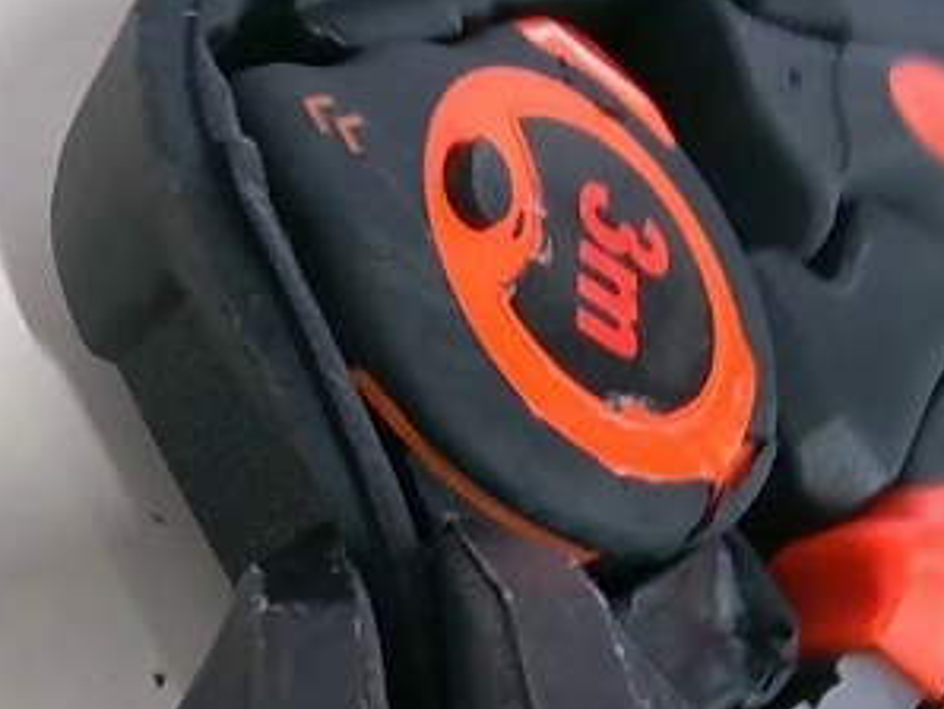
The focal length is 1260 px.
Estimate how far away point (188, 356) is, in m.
0.105
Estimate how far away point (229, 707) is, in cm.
8.0
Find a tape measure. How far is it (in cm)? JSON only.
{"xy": [565, 273], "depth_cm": 11.1}
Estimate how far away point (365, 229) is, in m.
0.105
